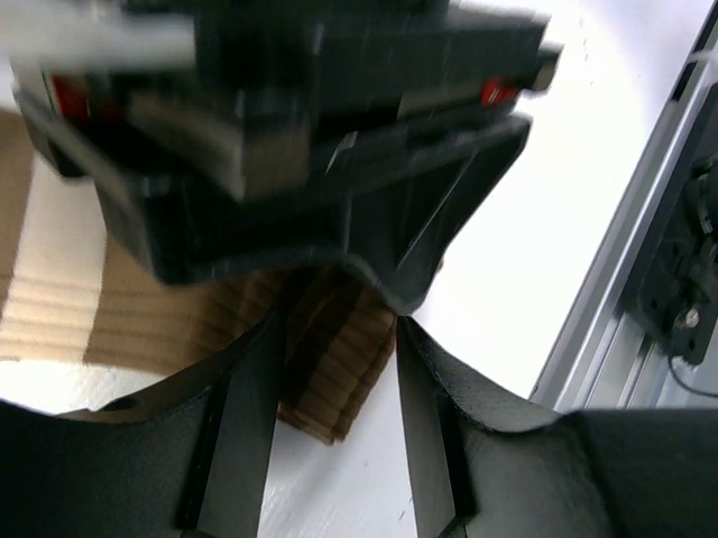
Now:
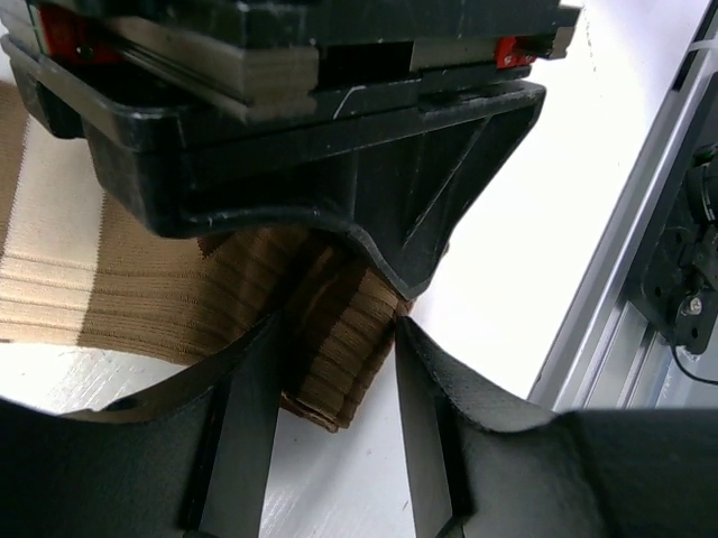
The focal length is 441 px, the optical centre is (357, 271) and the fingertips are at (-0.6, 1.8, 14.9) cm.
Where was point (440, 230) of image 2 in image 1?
[433, 250]
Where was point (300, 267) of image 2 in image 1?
[297, 285]
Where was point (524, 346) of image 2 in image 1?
[522, 355]
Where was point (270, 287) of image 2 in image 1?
[268, 305]
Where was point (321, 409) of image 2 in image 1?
[317, 422]
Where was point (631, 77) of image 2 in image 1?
[629, 89]
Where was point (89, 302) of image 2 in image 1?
[93, 321]
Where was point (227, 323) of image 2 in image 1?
[226, 341]
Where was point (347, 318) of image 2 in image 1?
[344, 335]
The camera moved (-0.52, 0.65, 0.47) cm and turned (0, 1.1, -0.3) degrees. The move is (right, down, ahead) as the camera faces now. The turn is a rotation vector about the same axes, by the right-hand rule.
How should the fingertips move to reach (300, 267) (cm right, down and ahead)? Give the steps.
In image 1: (297, 285)
Lens distortion: small
Corrected for the turn = (297, 285) rotated by (0, -1.1, 0.3) degrees = (288, 285)
Parallax in y = 285 − 267 = 18 px
Pixels from centre = 285 − 271 = 14 px
Depth = (focal length × move down − pixels from centre × move ahead) ÷ parallax = (441 × 0.65 − 14 × 0.47) ÷ 18 = (286.65 − 6.58) ÷ 18 = 280.07 ÷ 18 = 15.6 cm
Right of the camera = (x − centre x) × depth ÷ focal length = (300 − 357) × 15.6 ÷ 441 = -2.0 cm
Down from the camera = (y − centre y) × depth ÷ focal length = (267 − 271) × 15.6 ÷ 441 = -0.1 cm
Offset = (right, down, depth) − fingertips = (-2.0, -0.1, 15.6) − (-0.6, 1.8, 14.9) = (-1.4, -1.9, 0.7) cm
Between the fingers? no
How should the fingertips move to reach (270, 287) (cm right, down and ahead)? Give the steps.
In image 1: (268, 305)
Lens distortion: small
Corrected for the turn = (268, 305) rotated by (0, -1.1, 0.3) degrees = (259, 305)
Parallax in y = 305 − 287 = 18 px
Pixels from centre = 305 − 271 = 34 px
Depth = (focal length × move down − pixels from centre × move ahead) ÷ parallax = (441 × 0.65 − 34 × 0.47) ÷ 18 = (286.65 − 15.98) ÷ 18 = 270.67 ÷ 18 = 15.0 cm
Right of the camera = (x − centre x) × depth ÷ focal length = (270 − 357) × 15.0 ÷ 441 = -3.0 cm
Down from the camera = (y − centre y) × depth ÷ focal length = (287 − 271) × 15.0 ÷ 441 = 0.5 cm
Offset = (right, down, depth) − fingertips = (-3.0, 0.5, 15.0) − (-0.6, 1.8, 14.9) = (-2.4, -1.3, 0.1) cm
Between the fingers? maybe
